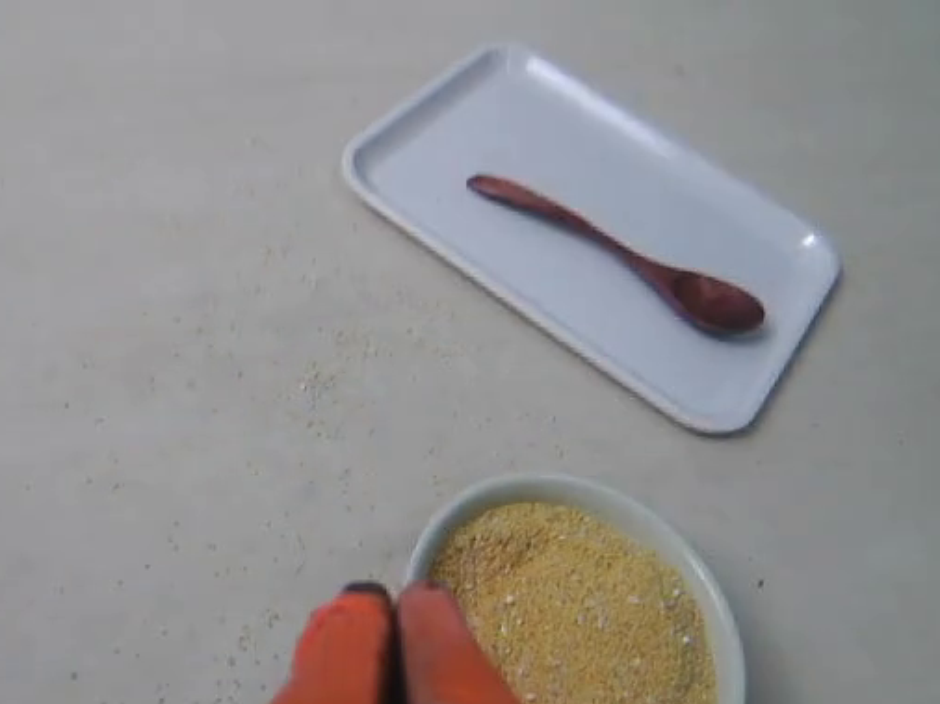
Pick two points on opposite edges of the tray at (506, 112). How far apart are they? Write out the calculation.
Real size ≈ 26.0 cm
Opposite edges: (400, 108), (792, 353)
Size in pixels = √((792 - 400)² + (353 - 108)²) = 462 px
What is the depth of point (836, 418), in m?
0.487
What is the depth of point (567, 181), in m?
0.545
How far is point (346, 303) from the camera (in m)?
0.461
